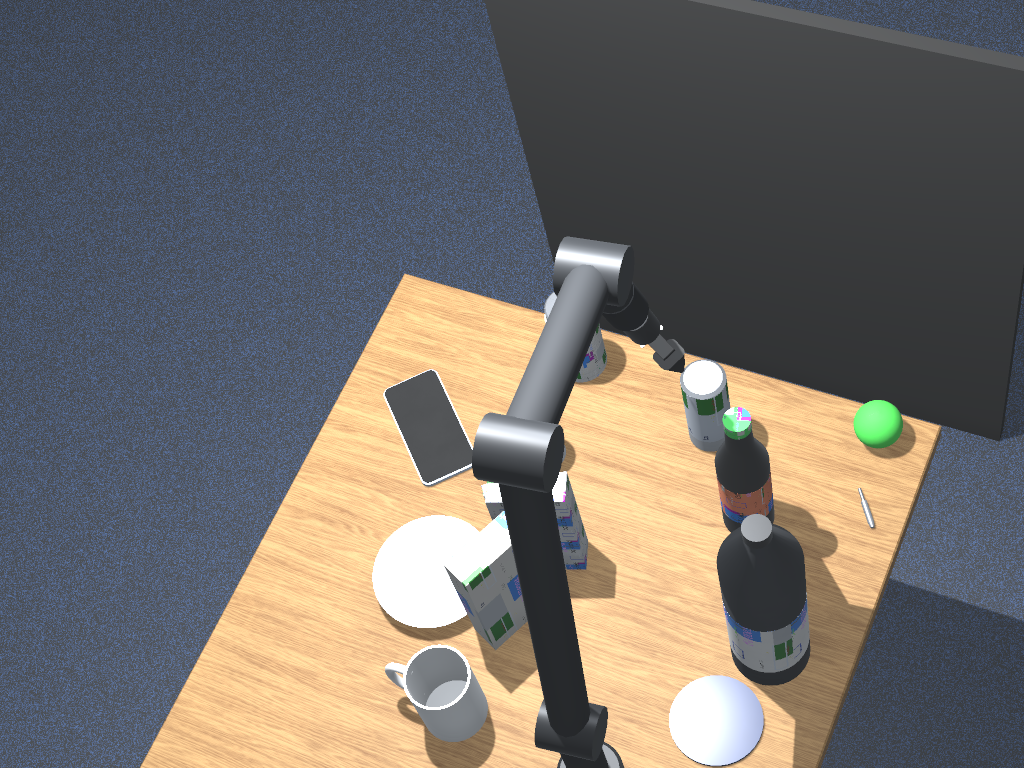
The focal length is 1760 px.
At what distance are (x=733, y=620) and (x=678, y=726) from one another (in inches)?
6.93

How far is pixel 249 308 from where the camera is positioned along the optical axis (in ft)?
10.295

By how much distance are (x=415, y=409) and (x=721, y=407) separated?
0.401 m

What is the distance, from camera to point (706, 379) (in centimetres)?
200.7

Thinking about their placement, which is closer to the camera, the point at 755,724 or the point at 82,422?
the point at 755,724

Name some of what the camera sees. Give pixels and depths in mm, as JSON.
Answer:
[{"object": "box", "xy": [489, 583], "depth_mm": 1909}, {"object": "mug", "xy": [440, 687], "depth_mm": 2012}]

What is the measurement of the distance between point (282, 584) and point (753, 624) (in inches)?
23.97

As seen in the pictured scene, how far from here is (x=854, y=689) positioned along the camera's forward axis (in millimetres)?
2597

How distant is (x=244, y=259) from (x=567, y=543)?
1376 millimetres

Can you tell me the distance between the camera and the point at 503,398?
219.8cm

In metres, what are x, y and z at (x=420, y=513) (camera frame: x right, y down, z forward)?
(-0.111, 0.157, 2.135)

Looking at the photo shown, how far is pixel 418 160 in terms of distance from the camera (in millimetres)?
3244

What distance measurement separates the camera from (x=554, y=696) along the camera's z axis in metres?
1.697

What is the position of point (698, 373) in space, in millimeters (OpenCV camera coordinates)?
(213, -12, 2013)

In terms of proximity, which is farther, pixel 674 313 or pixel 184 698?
pixel 674 313

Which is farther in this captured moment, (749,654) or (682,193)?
(682,193)

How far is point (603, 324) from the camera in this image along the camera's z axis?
297.5 centimetres

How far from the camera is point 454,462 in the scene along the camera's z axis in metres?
2.153
